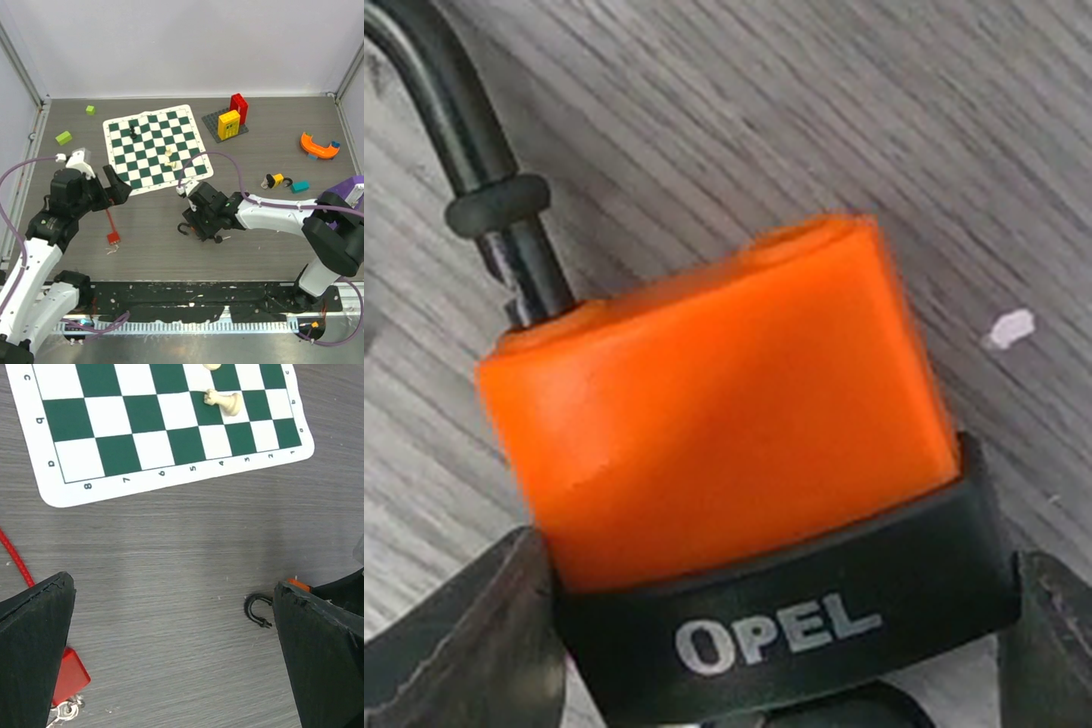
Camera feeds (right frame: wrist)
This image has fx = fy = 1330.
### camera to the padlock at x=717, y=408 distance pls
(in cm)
12.8 cm

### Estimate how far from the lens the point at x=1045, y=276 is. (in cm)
13.9 cm

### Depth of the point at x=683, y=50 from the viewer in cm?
13.4 cm

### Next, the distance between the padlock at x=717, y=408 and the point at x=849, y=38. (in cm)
3.9 cm

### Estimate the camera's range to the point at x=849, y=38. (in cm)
13.2 cm

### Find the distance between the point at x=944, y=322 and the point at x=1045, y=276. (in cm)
1.2 cm

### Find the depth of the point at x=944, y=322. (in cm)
14.2 cm

